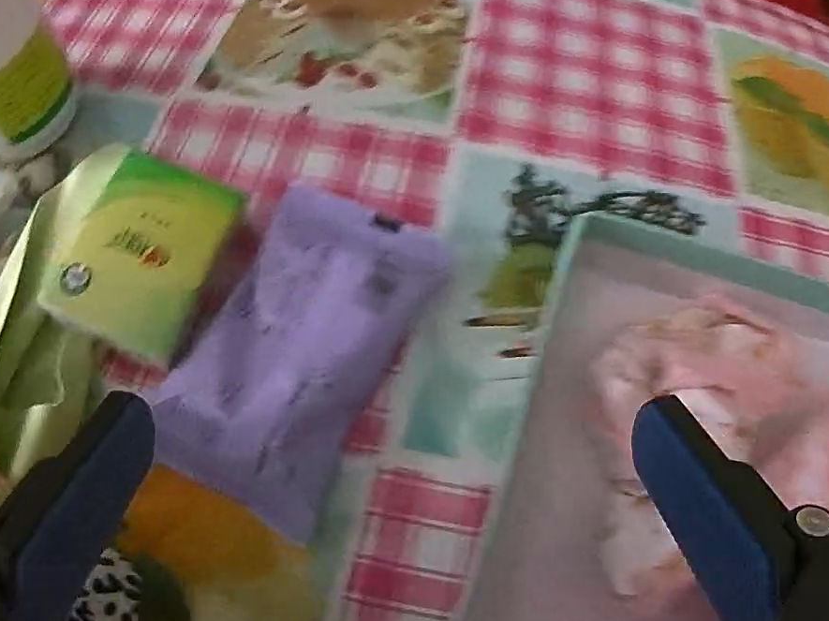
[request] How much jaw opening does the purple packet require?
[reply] 52 millimetres
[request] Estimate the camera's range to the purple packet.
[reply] 148 millimetres
